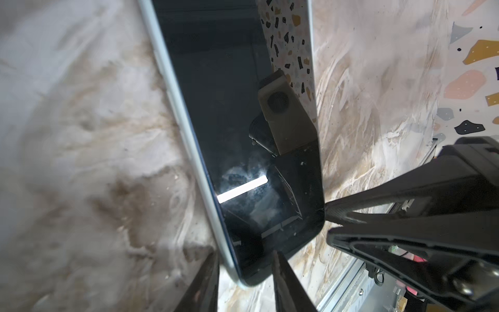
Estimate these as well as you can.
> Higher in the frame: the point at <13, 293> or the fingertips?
The fingertips are higher in the frame.
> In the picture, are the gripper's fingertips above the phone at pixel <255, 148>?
No.
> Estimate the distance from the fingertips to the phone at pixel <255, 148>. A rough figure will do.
Close to 6 cm.
